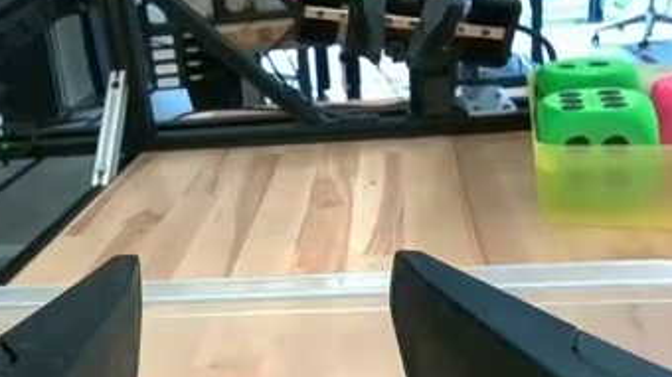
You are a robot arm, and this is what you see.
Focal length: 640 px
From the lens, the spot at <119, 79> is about 74.5 centimeters away.
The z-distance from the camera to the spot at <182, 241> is 54.4 centimeters.
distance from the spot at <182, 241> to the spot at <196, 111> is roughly 37.4 centimeters
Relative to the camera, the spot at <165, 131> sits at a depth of 81.6 centimeters.
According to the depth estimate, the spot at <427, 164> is 67.4 centimeters from the camera.
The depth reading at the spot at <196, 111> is 87.9 centimeters.
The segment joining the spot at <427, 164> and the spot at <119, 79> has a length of 37.2 centimeters.
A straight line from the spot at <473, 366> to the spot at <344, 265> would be 41.0 centimeters long.
